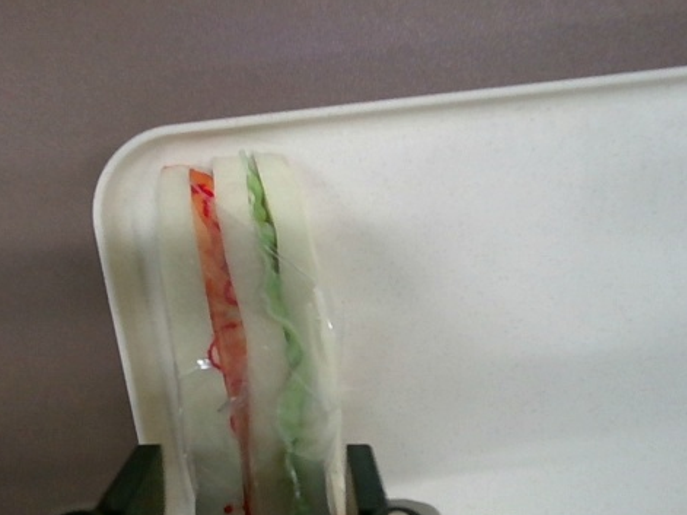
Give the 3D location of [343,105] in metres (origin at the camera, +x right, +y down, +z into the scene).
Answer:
(0.000, -0.056, 0.213)

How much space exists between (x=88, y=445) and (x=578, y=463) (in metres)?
0.211

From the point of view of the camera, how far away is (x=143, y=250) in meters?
0.215

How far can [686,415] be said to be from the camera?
0.237 m

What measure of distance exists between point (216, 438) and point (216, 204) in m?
0.067

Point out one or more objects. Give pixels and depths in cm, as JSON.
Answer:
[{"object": "cream tray", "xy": [552, 289], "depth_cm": 22.5}]

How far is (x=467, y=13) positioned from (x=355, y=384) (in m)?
0.146

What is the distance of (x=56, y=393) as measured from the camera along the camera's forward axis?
0.232 meters

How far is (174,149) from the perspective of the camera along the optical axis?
209 mm

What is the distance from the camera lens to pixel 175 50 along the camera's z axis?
0.208 metres

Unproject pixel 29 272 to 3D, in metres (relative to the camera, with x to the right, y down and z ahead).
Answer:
(-0.127, 0.006, 0.222)

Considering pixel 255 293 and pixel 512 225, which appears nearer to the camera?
pixel 255 293

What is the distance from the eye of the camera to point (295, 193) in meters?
0.183

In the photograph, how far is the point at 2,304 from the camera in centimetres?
22.5

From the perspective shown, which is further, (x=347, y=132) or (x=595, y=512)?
(x=595, y=512)

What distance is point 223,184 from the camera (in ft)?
0.544

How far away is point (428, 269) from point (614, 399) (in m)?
0.097

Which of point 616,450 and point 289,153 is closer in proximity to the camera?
point 289,153
